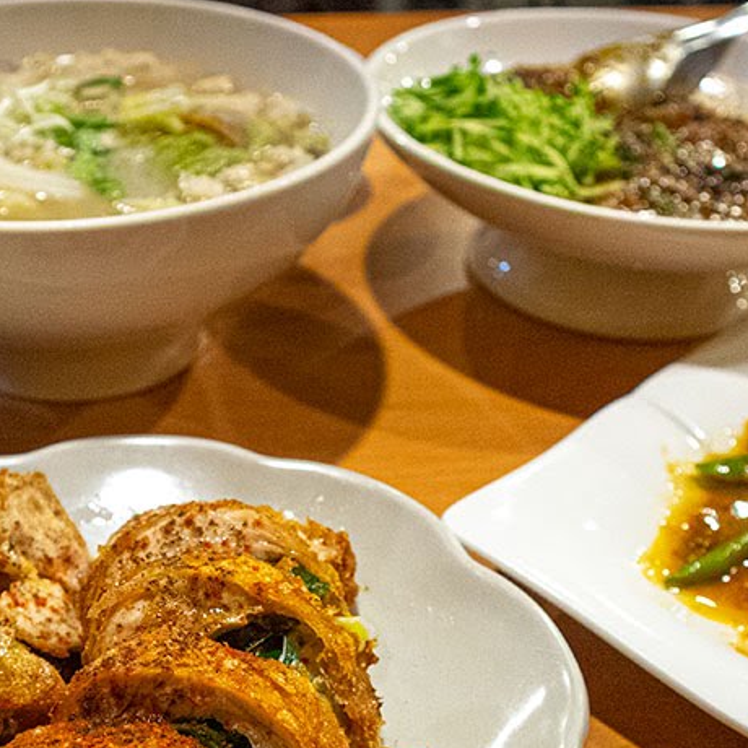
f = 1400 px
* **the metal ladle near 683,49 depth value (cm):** 61
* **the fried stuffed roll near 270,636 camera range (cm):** 33
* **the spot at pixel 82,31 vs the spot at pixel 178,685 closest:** spot at pixel 178,685
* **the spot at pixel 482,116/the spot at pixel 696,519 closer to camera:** spot at pixel 696,519
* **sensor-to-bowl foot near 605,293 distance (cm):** 51
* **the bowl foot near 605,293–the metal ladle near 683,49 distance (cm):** 18
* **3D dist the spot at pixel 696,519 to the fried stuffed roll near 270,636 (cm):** 16
